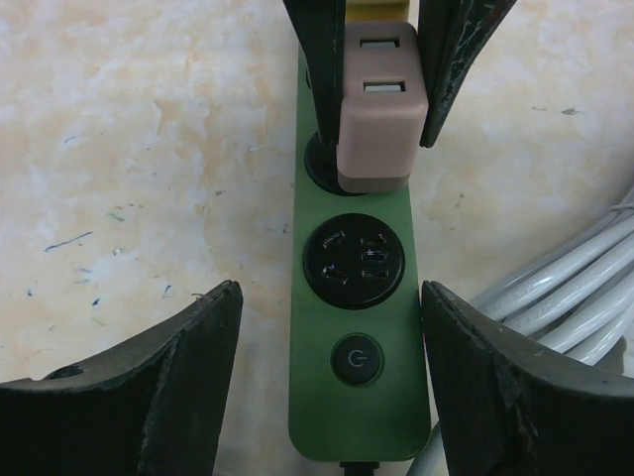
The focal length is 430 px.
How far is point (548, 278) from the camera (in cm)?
14.4
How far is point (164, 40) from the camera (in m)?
0.268
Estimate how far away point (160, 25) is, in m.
0.274
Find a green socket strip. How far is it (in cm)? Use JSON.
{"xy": [359, 411], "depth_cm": 13.1}
